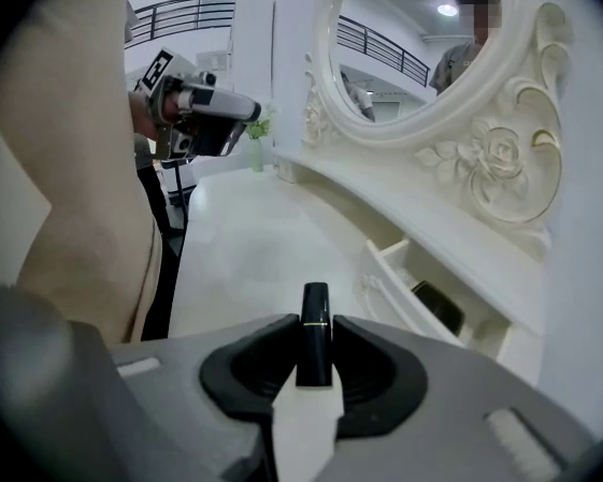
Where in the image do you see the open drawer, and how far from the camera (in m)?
[395,288], 0.119 m

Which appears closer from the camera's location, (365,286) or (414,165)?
(365,286)

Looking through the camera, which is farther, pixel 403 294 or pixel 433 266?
pixel 433 266

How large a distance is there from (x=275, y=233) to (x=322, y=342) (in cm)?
22.3

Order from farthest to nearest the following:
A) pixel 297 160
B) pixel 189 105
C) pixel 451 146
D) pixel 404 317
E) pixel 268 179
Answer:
1. pixel 268 179
2. pixel 297 160
3. pixel 451 146
4. pixel 189 105
5. pixel 404 317

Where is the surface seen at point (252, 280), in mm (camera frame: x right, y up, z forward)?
(-68, -54, 217)

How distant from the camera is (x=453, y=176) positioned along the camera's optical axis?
0.579 feet

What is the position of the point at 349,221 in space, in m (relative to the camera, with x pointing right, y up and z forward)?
(0.099, 0.040, 0.320)

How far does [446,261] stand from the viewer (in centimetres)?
11.4

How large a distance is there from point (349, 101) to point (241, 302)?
0.517 metres

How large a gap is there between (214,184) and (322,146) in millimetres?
405

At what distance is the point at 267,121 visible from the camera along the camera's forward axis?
0.492 metres

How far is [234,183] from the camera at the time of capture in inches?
20.93

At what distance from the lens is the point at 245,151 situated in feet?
3.479

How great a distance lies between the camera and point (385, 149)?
27.1 cm

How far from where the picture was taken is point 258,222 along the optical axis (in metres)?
0.328

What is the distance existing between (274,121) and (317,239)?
19.74 inches

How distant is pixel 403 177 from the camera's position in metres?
0.263
